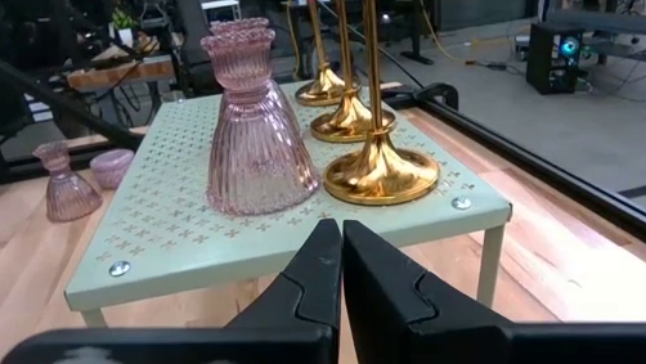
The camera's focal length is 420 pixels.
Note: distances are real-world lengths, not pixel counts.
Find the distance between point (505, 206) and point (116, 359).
Somewhere around 20.8 cm.
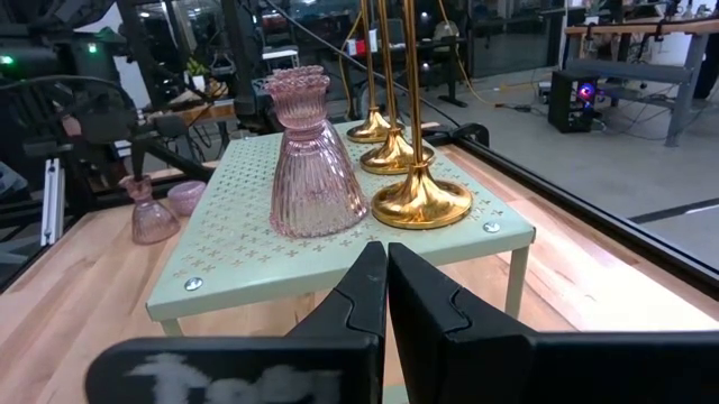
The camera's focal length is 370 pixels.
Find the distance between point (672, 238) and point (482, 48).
Somewhere around 390.4 cm.
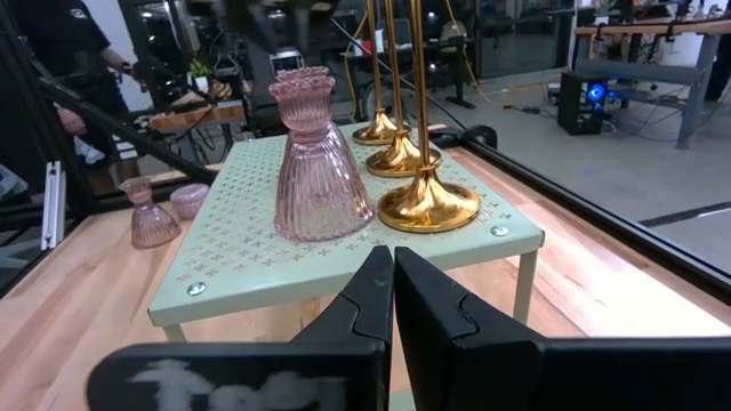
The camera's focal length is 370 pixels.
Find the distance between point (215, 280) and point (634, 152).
Somewhere around 331.6 cm.
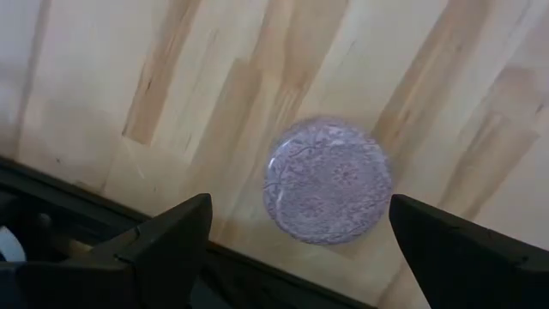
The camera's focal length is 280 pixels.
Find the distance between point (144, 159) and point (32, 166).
Somewhere around 7.2 cm.
